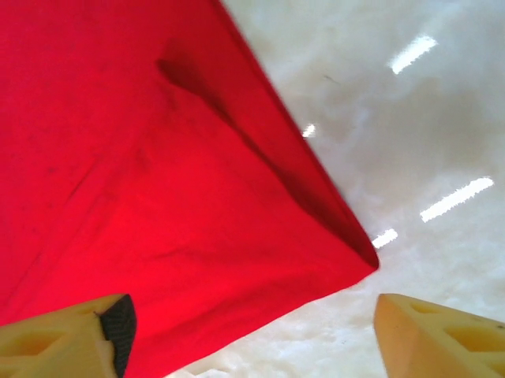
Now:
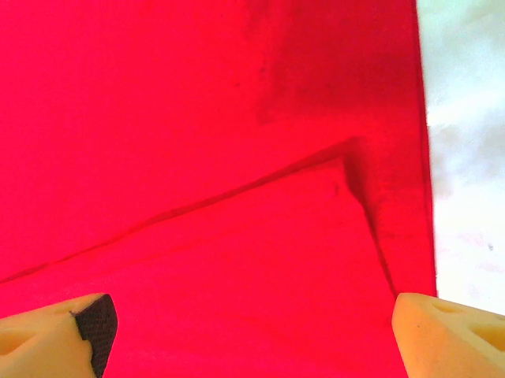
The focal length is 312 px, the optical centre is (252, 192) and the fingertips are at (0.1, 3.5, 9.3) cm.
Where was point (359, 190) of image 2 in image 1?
[194, 83]
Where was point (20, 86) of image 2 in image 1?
out of view
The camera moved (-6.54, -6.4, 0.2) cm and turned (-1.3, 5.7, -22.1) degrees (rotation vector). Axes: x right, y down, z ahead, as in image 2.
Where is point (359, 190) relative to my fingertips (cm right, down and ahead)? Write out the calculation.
In image 1: (194, 83)
Lens distortion: small
With the camera's turn undone = (194, 83) rotated by (1.3, -5.7, 22.1) degrees = (210, 53)
Shift in x = 210 - 359 = -149 px
Pixels from centre = 210 - 252 = -42 px
Depth = (focal length · move right - pixels from centre · move ahead) / shift = (312 · (-6.54) - (-42) · 0.2) / (-149) = (-2040.48 - (-8.4)) / (-149) = -2032.08 / (-149) = 13.6 cm
Right of the camera = (x - centre x) · depth / focal length = (359 - 252) · 13.6 / 312 = 4.7 cm
Down from the camera = (y - centre y) · depth / focal length = (190 - 192) · 13.6 / 312 = -0.1 cm
Offset = (right, down, depth) - fingertips = (4.7, -0.1, 13.6) - (0.1, 3.5, 9.3) = (4.6, -3.6, 4.3) cm
Between the fingers? no
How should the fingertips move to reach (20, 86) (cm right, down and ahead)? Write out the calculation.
In image 1: out of view, so can't triangulate
Estimated depth ≈ 18.6 cm
Right of the camera ≈ -14.0 cm
Down from the camera ≈ -6.4 cm
Offset = (right, down, depth) - fingertips = (-14.0, -6.4, 18.6) - (0.1, 3.5, 9.3) = (-14.1, -9.9, 9.3) cm
Between the fingers? no
